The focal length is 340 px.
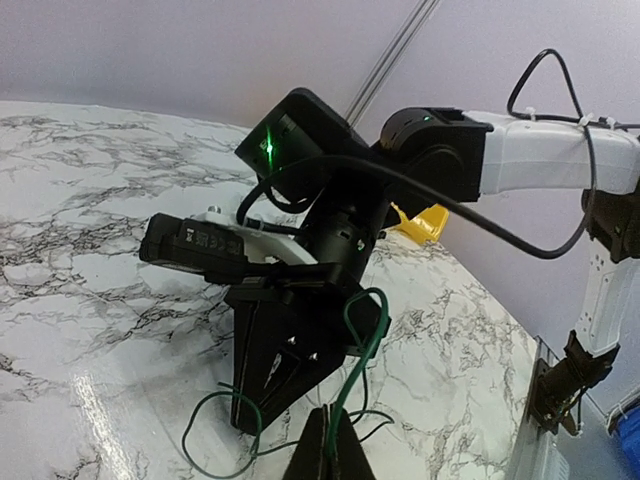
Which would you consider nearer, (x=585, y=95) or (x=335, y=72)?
(x=585, y=95)

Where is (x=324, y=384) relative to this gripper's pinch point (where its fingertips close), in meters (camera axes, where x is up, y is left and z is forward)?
(-0.061, 0.003, 0.173)

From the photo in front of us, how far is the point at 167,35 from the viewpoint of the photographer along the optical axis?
1.409 feet

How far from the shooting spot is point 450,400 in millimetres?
328

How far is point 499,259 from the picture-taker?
69.6 centimetres

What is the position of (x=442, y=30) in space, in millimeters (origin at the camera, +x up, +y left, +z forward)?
(552, -296, 707)

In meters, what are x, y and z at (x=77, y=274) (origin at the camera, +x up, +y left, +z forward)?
(-0.021, 0.191, 0.211)

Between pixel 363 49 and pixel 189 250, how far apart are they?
772mm

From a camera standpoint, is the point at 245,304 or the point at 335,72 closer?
the point at 245,304

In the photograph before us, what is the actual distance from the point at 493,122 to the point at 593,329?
0.338 m

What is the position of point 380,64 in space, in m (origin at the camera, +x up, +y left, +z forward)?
(0.481, -0.143, 0.797)

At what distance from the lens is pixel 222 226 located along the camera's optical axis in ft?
0.546

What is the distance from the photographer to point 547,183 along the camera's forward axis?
226 mm

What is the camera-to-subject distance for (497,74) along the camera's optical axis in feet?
2.120

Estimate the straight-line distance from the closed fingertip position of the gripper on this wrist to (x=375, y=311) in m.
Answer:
0.100

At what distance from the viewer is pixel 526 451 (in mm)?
317

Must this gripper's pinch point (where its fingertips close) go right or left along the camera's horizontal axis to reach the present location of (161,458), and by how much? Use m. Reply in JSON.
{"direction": "left", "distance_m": 0.097}

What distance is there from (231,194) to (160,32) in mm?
306

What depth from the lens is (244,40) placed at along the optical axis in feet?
1.733

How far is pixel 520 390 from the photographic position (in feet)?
1.371

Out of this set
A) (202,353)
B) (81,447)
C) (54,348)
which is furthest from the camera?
(202,353)

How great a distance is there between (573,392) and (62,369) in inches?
24.45

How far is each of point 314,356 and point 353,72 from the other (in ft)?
2.508

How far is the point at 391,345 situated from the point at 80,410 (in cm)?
30.0

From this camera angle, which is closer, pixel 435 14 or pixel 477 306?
pixel 477 306

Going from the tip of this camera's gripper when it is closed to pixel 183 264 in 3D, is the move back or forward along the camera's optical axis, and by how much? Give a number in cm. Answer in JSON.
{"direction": "forward", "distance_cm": 5.7}

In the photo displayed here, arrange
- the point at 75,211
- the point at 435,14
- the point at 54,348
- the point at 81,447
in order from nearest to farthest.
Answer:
the point at 81,447 < the point at 54,348 < the point at 75,211 < the point at 435,14
